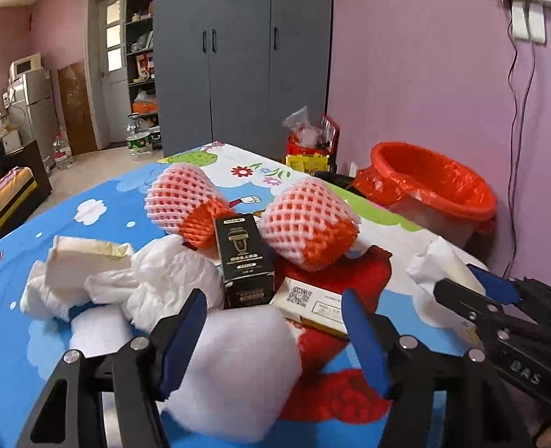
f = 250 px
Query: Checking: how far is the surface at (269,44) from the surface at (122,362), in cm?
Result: Somewhere around 178.8 cm.
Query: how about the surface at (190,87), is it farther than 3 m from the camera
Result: nope
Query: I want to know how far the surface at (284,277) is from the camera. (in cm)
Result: About 23.5 cm from the camera.
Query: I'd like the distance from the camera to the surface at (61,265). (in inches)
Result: 5.5 in, roughly.
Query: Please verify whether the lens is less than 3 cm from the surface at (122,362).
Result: nope
